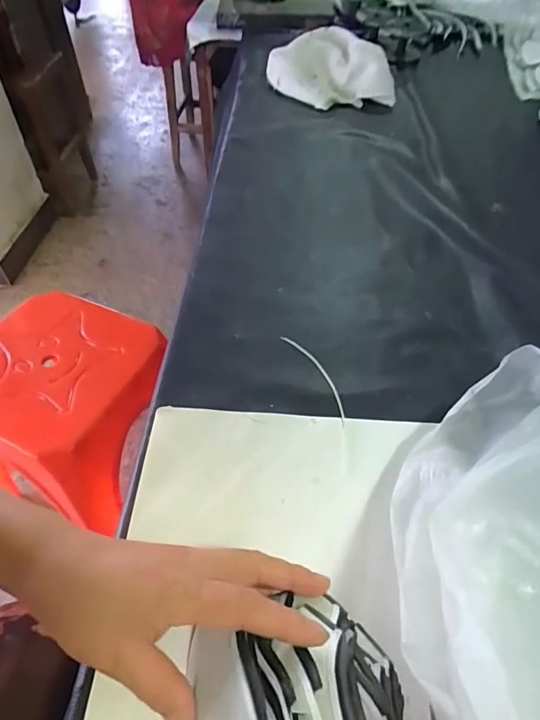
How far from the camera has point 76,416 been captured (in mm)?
691

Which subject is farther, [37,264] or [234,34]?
[37,264]

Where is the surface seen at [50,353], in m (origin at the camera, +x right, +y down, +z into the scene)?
(-0.373, -0.011, 0.771)

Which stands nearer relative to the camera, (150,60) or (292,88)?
(292,88)

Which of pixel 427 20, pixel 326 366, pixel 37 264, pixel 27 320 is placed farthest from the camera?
pixel 37 264

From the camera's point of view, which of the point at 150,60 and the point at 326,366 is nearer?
the point at 326,366

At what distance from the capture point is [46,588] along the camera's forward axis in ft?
0.81

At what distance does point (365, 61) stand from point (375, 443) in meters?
0.73

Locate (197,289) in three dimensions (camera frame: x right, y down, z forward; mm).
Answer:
(-81, -79, 508)

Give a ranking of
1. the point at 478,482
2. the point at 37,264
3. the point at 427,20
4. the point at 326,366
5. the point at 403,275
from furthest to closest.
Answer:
the point at 37,264 > the point at 427,20 > the point at 403,275 > the point at 326,366 > the point at 478,482

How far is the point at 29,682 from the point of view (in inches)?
14.88

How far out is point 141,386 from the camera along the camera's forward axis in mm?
747

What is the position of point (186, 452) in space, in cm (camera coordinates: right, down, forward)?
(-7.0, 7.8, 38.2)

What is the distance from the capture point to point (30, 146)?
1.76 meters

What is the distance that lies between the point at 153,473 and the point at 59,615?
0.13m

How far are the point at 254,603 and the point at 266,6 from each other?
1191 millimetres

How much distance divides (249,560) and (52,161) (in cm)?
197.2

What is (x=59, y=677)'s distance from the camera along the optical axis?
15.20 inches

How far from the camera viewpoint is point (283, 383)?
44.1cm

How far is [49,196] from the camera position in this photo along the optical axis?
1.88m

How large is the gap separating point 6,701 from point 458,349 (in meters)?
0.50

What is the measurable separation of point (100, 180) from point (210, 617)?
223.0cm

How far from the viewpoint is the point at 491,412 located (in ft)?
1.27
